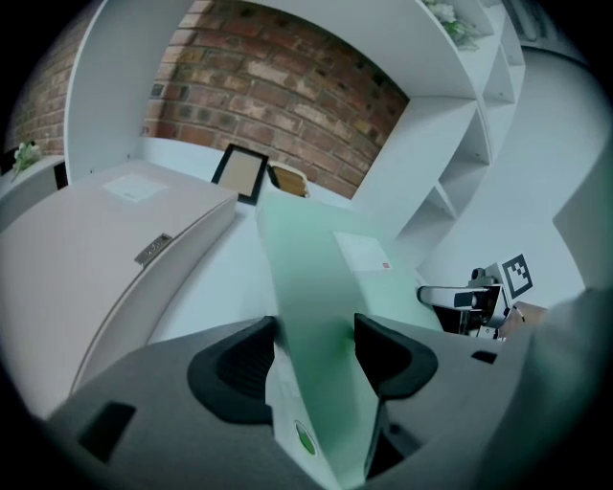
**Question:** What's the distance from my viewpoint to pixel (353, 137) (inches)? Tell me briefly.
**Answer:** It's roughly 16.5 inches from the lens.

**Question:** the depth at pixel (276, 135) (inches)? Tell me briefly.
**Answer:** The depth is 14.5 inches.

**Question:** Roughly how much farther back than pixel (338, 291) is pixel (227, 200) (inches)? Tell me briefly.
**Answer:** Pixel (227, 200) is farther by 3.2 inches.

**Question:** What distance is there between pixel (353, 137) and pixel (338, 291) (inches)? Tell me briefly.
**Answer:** ~20.7 inches

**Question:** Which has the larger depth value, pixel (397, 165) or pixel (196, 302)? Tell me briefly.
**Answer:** Looks like pixel (397, 165).

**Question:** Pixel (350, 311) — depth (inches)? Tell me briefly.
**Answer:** Pixel (350, 311) sits about 4.0 inches away.

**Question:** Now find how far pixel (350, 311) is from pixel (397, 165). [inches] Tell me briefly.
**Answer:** I get 16.5 inches.

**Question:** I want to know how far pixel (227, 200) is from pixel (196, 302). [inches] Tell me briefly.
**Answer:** 5.5 inches or so.

